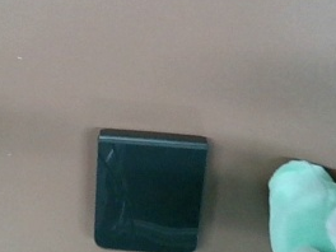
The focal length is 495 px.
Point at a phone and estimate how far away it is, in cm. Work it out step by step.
Pixel: (152, 192)
Opposite edges: (95, 188), (203, 197)
Size in pixels = sqrt((203 - 95)^2 + (197 - 188)^2) = 108 px
True size ≈ 7.2 cm
Distance = focal length * true size / size in pixels = 495 * 7.2 / 108 = 33.0 cm
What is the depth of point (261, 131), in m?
0.326
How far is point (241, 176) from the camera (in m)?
0.337
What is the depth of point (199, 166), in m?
0.324
